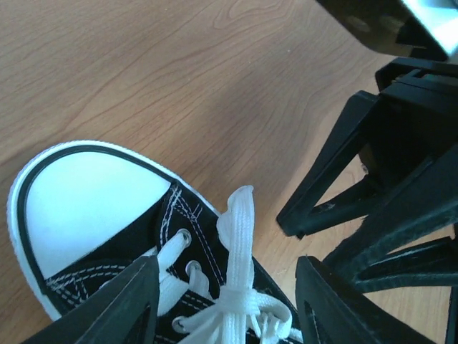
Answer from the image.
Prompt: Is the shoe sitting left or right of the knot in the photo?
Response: left

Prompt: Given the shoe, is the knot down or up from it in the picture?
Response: down

